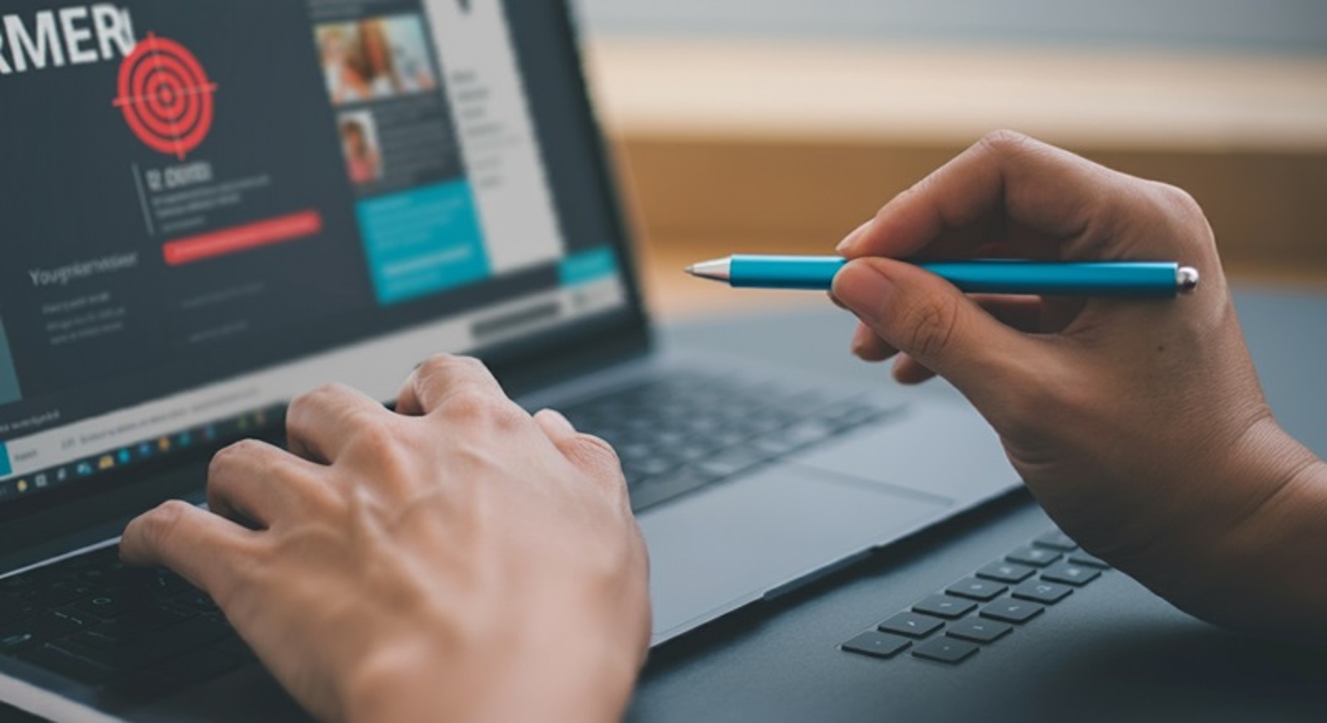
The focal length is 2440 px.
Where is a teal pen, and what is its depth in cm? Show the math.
Position in the image: (966, 276)
Endpoints: (687, 271), (1195, 281)
Apparent size = sqrt((1195 - 687)^2 + (281 - 271)^2) = 508 px
Real size ≈ 13.6 cm
Depth = focal length * real size / apparent size = 2440 * 13.6 / 508 = 65.3 cm
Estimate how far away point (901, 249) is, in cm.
68.7
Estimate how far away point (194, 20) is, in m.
0.785
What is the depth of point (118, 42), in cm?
76.3
